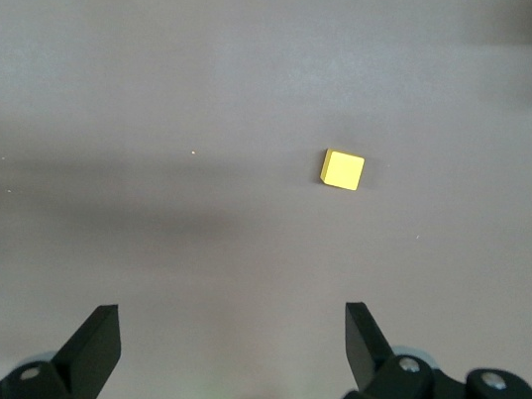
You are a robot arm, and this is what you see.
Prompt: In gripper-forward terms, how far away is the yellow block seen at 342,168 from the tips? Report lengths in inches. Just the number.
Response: 15.8

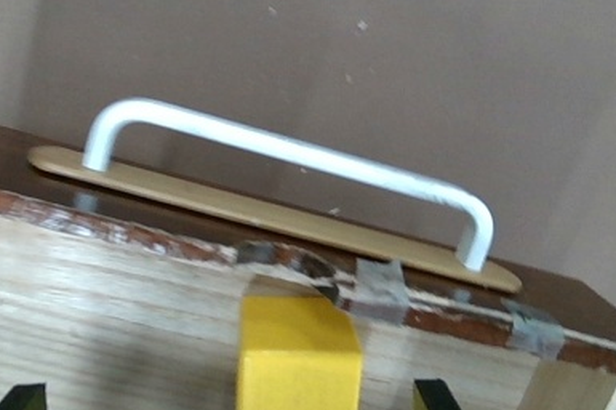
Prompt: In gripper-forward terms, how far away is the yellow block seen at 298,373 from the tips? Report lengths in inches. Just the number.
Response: 2.9

